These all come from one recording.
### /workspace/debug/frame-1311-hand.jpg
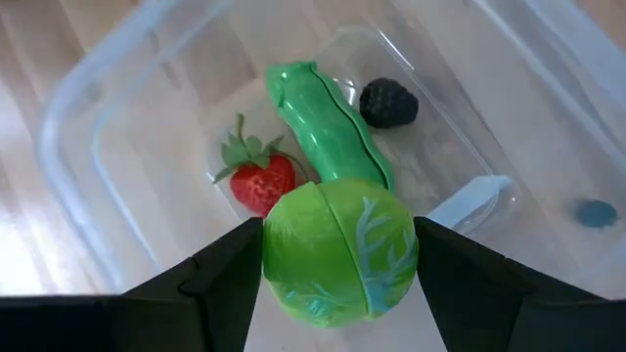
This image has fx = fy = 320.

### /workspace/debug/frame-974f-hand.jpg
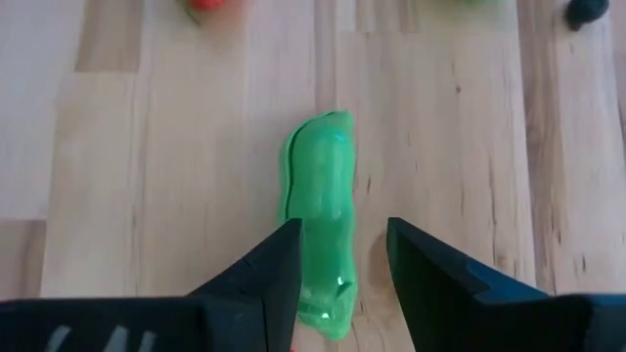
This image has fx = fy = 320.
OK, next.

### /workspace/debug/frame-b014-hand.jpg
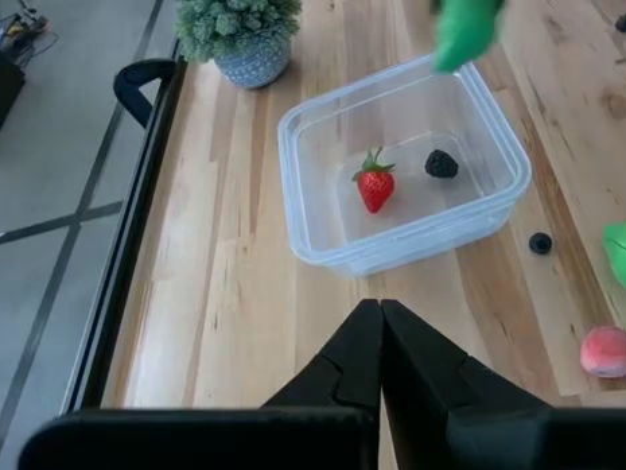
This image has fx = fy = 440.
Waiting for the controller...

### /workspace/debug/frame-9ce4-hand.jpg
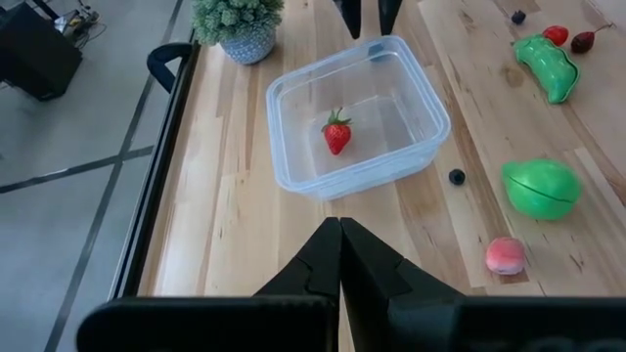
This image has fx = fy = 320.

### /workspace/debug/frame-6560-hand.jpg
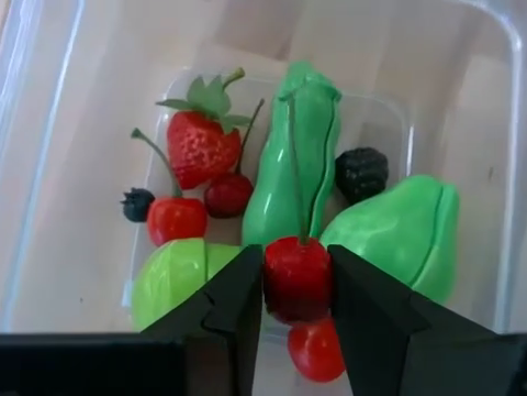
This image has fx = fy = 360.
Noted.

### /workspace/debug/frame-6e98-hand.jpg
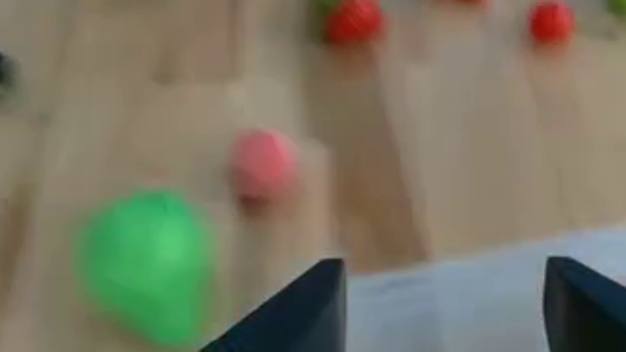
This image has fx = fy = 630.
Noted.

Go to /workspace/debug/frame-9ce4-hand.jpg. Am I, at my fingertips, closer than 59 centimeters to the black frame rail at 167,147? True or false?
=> True.
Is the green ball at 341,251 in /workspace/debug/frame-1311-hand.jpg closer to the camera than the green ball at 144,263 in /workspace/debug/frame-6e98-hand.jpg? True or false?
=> True.
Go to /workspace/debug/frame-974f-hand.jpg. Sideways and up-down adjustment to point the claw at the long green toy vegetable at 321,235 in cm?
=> Left by 1.0 centimeters, down by 0.4 centimeters.
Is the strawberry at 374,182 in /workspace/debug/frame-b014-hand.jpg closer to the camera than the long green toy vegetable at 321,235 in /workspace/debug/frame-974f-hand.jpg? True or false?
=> False.
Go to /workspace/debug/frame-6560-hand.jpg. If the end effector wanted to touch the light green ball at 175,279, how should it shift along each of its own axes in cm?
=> Left by 4.4 centimeters, down by 1.5 centimeters, forward by 1.4 centimeters.
